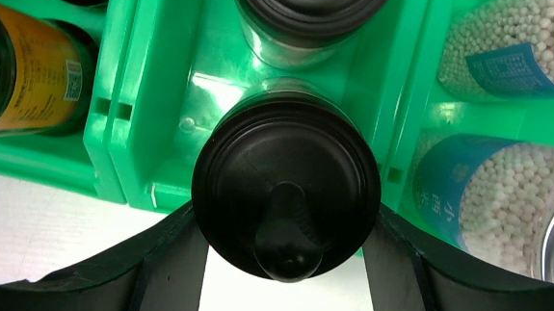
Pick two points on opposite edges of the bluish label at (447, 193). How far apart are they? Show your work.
Real span ~ 5.0 cm
Edges: (431, 226), (477, 135)
Span in the image = sqrt((477 - 431)**2 + (226 - 135)**2) = 102 px
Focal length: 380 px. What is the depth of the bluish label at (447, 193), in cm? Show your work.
Distance = focal length * real span / span in the image = 380 * 5.0 / 102 = 18.6 cm
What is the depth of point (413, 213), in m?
0.215
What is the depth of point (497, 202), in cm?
14.0
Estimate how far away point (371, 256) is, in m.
0.124
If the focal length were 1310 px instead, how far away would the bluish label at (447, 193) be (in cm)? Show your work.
Distance = focal length * real span / span in the image = 1310 * 5.0 / 102 = 64.2 cm
